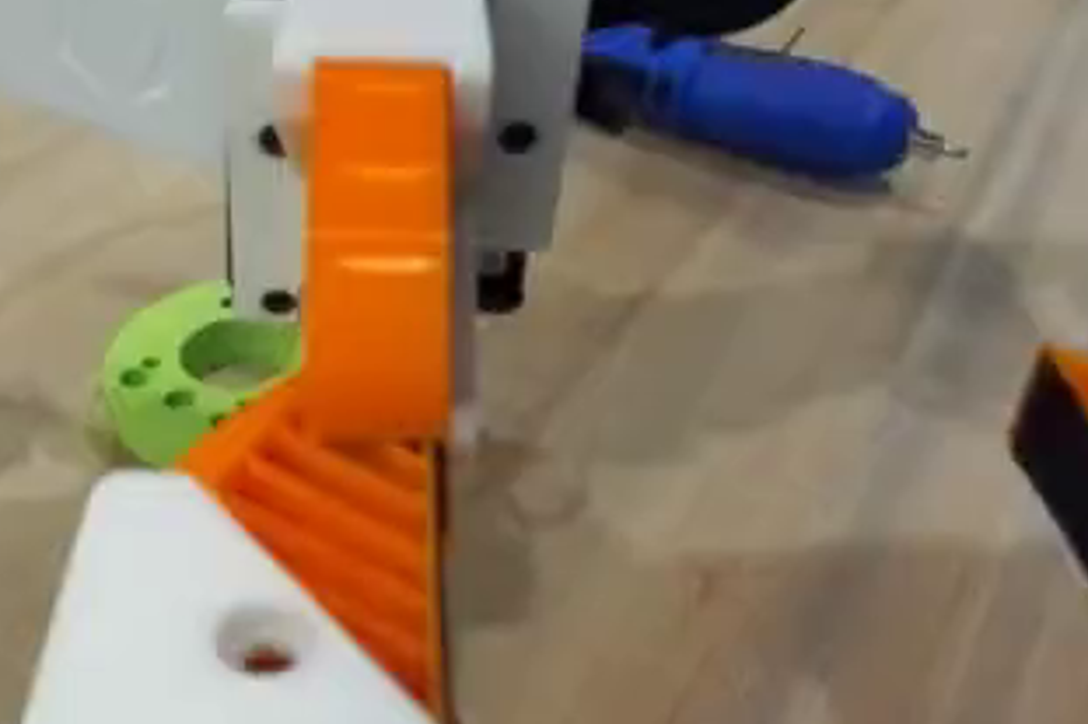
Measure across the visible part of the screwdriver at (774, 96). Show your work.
Physical span ≈ 4.6 cm
Edge pixels: (759, 160), (785, 54)
Span in the image = √((785 - 759)² + (160 - 54)²) = 109 px
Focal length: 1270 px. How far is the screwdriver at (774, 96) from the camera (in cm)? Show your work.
Distance = focal length · physical span / span in the image = 1270 · 4.6 / 109 = 53.6 cm
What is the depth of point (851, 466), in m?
0.417
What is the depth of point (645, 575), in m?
0.379
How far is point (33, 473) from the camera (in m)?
0.408
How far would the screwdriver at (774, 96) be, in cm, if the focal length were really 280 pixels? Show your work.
Distance = focal length · physical span / span in the image = 280 · 4.6 / 109 = 11.8 cm
